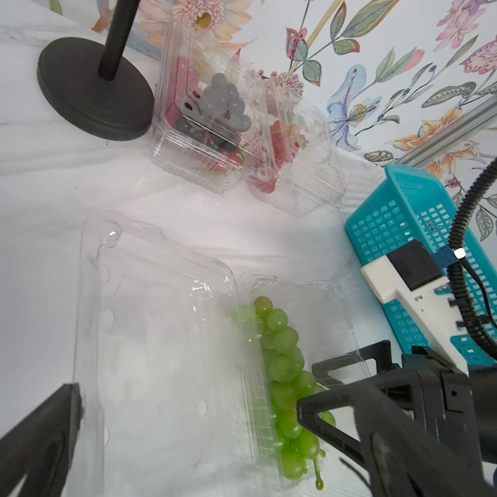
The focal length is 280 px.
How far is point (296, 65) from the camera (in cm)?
43.5
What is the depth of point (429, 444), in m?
0.067
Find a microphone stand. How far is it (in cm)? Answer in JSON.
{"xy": [96, 99], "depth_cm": 26.2}
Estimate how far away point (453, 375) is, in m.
0.169
